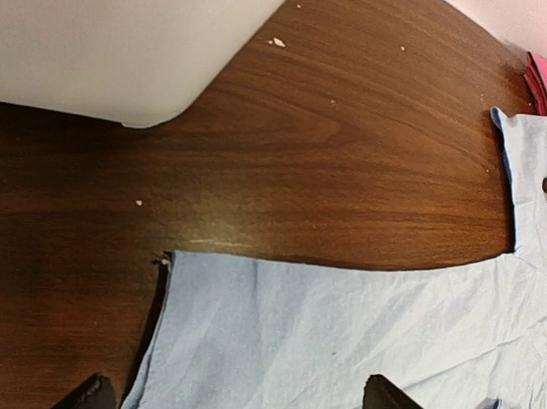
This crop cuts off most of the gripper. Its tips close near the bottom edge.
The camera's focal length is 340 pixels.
The straight-line distance between the gripper tips and the cloth near (264,349) is 8.1 cm.
